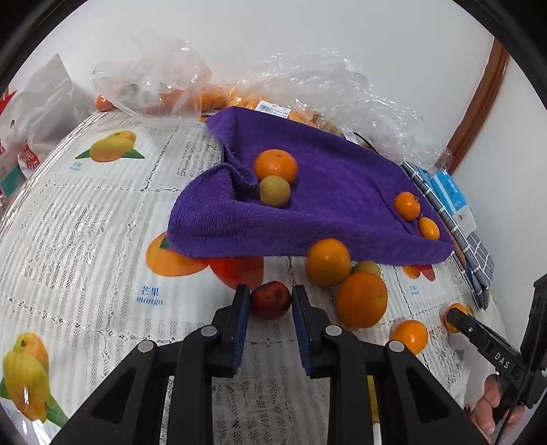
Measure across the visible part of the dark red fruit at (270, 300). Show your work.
Actual span ≈ 2.2 cm
Edge pixels: (268, 282), (274, 320)
Span in the image = √((274 - 268)² + (320 - 282)²) = 38 px
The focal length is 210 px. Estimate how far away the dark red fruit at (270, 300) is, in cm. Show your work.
Distance from the camera = focal length · actual span / span in the image = 210 · 2.2 / 38 = 12.2 cm
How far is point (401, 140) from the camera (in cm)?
41.8
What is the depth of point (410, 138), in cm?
46.1
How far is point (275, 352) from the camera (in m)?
0.111
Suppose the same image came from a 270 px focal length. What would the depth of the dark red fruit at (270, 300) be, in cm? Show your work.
Distance from the camera = focal length · actual span / span in the image = 270 · 2.2 / 38 = 15.6 cm
